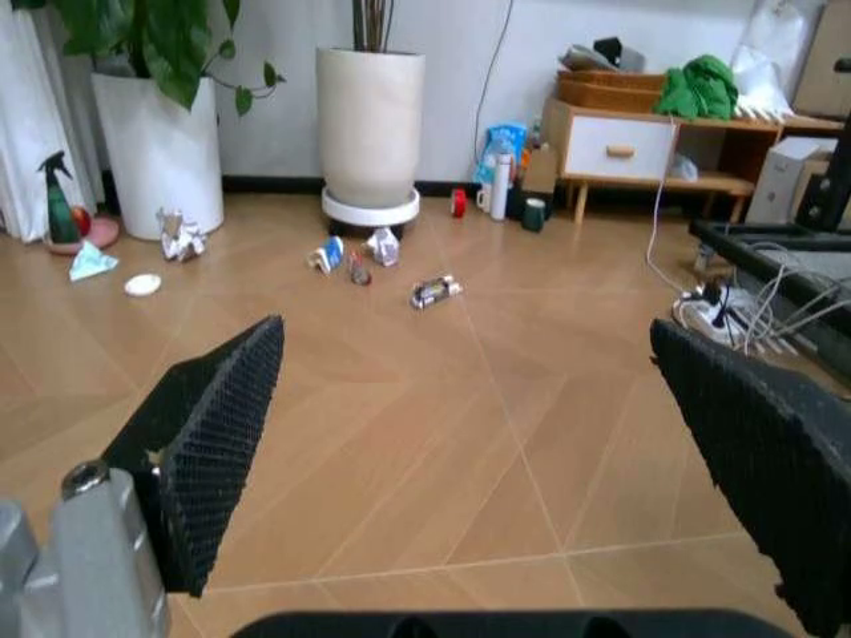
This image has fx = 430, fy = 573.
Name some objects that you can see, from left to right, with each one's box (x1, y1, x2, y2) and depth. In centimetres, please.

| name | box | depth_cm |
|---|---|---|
| green spray bottle | [39, 150, 80, 243] | 133.2 |
| light blue tissue | [69, 241, 118, 282] | 126.6 |
| white plant pot | [93, 73, 223, 241] | 138.3 |
| white plant pot | [316, 49, 424, 209] | 140.9 |
| red tape roll | [451, 189, 467, 218] | 184.5 |
| white bottle | [491, 153, 512, 222] | 185.9 |
| dark green cup | [521, 198, 547, 233] | 178.5 |
| wooden tv cabinet | [543, 98, 842, 225] | 179.4 |
| green cloth | [654, 54, 738, 120] | 184.1 |
| white power strip | [671, 288, 798, 355] | 122.5 |

